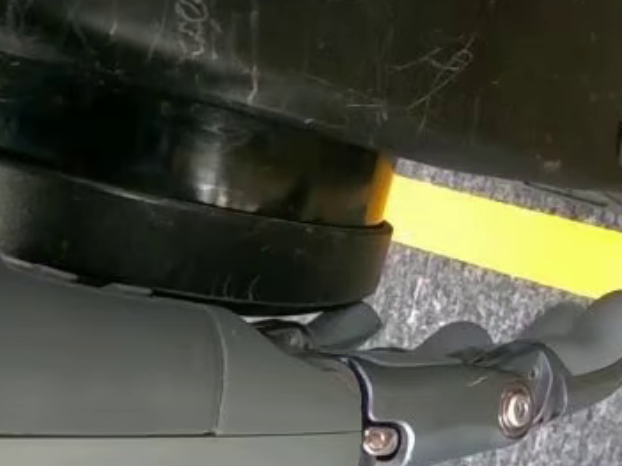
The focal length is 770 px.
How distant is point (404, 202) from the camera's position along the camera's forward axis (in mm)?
380

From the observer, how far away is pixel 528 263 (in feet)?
1.15

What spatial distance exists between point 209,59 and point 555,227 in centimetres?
28.3

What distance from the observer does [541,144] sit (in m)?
0.12

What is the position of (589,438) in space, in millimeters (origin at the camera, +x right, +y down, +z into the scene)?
(126, 94, 330)

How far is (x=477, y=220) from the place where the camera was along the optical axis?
1.188 feet

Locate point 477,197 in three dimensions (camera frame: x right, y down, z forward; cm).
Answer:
(8.1, -1.7, 36.2)

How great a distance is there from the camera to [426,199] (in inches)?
14.75

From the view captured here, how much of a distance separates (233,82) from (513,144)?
0.05m

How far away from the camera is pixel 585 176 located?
0.13 metres

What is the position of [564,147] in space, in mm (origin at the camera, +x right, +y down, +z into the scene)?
(42, -14, 121)

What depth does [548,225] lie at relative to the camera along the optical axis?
13.58 inches

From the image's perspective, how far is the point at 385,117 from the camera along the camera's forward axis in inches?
3.91

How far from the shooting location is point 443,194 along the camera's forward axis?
37.1 centimetres
